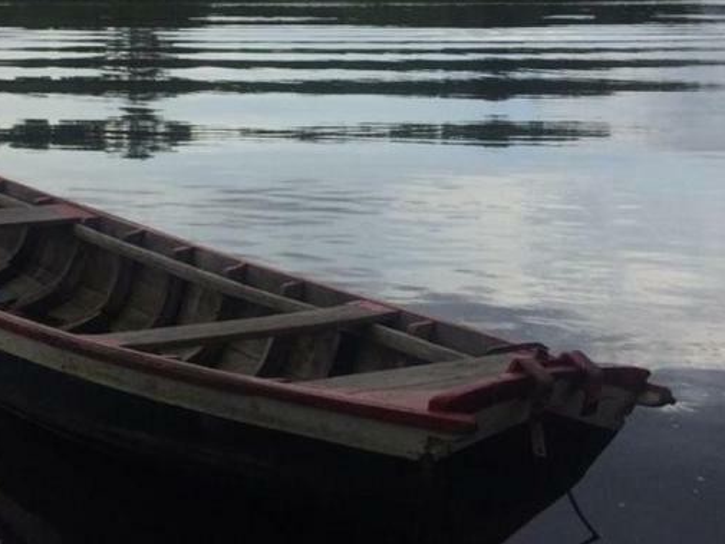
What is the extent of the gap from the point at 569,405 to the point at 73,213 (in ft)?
20.8

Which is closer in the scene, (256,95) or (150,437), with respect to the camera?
(150,437)

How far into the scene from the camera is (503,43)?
6063 cm

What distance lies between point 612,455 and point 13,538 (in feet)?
12.8

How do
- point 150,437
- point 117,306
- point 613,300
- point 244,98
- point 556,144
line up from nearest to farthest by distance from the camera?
point 150,437 < point 117,306 < point 613,300 < point 556,144 < point 244,98

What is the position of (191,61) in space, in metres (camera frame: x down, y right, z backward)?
(-6.79, -5.49, -45.77)

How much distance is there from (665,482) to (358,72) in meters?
34.2

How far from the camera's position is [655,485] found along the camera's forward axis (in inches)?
358

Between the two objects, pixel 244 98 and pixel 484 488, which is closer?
pixel 484 488

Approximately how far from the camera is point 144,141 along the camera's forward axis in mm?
24607

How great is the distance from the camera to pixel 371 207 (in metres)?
18.6

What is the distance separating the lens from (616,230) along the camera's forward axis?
17631 millimetres

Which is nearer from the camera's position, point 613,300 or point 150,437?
point 150,437

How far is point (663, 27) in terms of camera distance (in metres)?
80.8

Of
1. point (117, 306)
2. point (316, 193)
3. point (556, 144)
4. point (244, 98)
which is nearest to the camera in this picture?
point (117, 306)

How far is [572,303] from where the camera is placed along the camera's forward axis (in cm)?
1348

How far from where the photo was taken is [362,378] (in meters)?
7.43

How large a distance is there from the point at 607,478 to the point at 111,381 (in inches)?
127

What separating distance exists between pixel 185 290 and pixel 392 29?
62.4m

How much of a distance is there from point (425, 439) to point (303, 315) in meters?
2.57

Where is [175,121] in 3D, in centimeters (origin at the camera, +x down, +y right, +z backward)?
(-294, -364, -2782)

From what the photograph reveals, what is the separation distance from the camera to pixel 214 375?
7145mm

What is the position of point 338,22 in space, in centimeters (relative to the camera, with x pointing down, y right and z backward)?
(-1382, -132, -7916)
